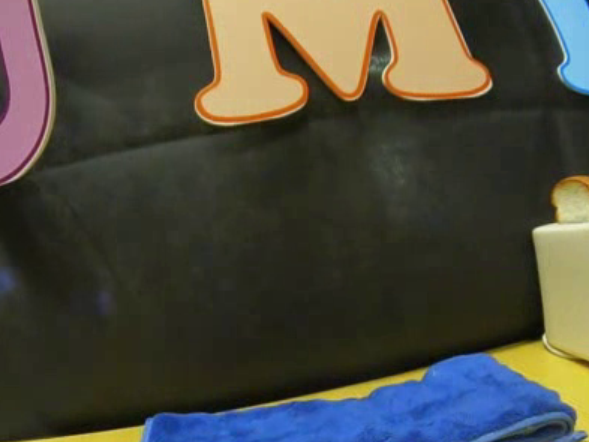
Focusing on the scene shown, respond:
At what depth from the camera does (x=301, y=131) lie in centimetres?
50.1

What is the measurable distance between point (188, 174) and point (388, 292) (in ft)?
0.850

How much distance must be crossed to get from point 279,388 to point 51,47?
0.520m

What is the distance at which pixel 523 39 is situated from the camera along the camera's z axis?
0.548m

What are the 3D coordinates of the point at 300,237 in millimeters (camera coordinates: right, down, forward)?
(6, 19, 502)

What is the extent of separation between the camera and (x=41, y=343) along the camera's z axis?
472 millimetres

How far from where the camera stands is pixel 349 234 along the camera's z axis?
19.99 inches

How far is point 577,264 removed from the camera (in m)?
0.416

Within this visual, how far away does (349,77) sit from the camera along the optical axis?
505mm

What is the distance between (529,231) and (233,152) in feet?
1.180

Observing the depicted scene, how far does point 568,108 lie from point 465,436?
505 millimetres

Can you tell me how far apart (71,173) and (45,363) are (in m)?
0.246

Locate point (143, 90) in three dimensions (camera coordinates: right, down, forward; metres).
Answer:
(-0.159, -0.165, 0.484)

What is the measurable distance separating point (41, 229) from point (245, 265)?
231 millimetres

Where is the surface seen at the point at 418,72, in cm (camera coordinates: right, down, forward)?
(14.1, -20.0, 52.0)

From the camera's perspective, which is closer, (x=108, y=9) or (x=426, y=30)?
(x=108, y=9)

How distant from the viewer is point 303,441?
11.44 inches

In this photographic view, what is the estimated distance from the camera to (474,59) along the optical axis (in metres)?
0.534

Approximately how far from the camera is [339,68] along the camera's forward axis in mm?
504
